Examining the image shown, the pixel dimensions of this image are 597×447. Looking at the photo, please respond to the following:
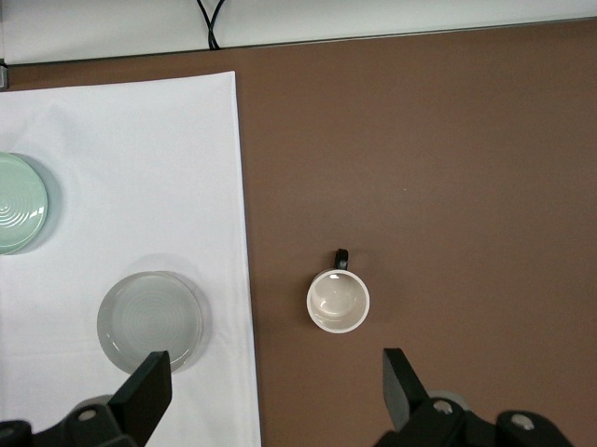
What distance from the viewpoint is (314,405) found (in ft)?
2.036

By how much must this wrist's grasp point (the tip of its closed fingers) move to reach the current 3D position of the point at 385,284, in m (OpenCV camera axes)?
(0.157, 0.043, 0.460)

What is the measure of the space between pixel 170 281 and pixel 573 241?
69.8 cm

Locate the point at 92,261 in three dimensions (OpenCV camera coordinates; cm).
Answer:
(-37.5, 6.5, 64.5)

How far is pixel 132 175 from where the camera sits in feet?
2.125

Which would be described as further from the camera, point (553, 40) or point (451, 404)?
point (553, 40)

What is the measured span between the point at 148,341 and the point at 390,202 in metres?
0.486

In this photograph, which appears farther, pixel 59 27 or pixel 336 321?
pixel 59 27

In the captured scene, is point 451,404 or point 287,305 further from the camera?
point 287,305

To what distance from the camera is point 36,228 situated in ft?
2.088

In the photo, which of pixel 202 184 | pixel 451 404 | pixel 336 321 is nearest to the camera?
pixel 451 404

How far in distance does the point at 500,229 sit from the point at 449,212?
92mm

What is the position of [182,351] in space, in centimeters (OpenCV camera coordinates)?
(-20.6, 22.0, 62.3)

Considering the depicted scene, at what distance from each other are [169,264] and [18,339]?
309mm

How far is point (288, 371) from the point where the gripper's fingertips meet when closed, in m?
0.501

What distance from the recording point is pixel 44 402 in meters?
0.640

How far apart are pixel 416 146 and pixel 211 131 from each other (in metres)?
0.364

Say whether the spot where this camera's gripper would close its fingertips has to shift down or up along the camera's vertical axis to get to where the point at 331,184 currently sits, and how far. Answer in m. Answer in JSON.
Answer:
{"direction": "up", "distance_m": 0.130}

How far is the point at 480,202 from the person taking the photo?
62.1 cm

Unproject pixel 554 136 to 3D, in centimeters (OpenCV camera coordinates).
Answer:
(44.0, -15.4, 62.0)

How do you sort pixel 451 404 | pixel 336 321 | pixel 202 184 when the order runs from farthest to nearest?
pixel 202 184 > pixel 336 321 > pixel 451 404

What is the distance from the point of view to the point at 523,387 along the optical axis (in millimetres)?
605

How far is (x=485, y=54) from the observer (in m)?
0.630

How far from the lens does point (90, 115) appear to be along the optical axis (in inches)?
25.79

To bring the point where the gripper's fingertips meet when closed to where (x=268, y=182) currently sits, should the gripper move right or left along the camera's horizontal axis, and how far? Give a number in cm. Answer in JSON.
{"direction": "left", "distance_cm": 4.7}

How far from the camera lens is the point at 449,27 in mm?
633

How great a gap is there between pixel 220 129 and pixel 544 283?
62.2cm
